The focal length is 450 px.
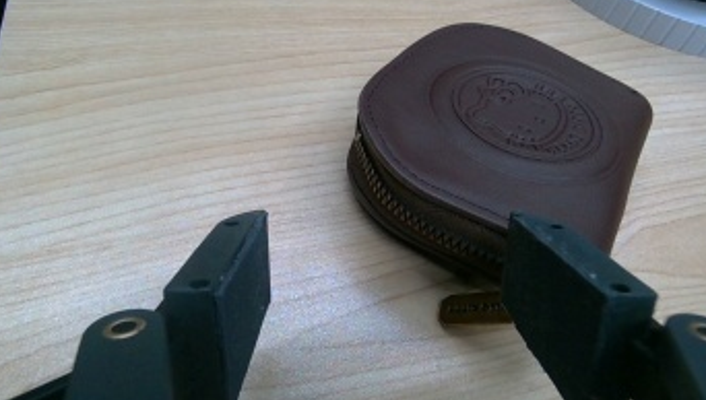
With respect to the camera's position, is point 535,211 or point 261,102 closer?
point 535,211

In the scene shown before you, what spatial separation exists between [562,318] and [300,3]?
20.2 cm

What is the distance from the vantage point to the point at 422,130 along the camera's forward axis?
0.439 feet

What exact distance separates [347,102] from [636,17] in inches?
7.00

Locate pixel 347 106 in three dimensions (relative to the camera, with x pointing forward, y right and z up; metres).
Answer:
(0.184, -0.002, 0.038)

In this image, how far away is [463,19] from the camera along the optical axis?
239mm

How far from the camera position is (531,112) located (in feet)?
0.486

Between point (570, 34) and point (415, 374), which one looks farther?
point (570, 34)

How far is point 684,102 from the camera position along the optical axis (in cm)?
22.0

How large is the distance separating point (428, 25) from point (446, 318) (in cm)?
15.9

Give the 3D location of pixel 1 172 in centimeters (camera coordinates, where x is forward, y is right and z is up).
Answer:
(14.2, -11.4, 0.9)

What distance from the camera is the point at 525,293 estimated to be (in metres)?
0.090

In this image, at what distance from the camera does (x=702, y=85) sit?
23.0cm

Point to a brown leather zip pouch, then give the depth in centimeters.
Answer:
(500,143), 13.6 centimeters

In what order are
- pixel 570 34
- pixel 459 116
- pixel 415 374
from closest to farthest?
pixel 415 374
pixel 459 116
pixel 570 34

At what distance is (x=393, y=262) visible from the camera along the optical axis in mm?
142

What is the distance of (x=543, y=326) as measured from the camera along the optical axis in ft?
0.275

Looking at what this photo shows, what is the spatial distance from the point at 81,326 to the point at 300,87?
0.390ft
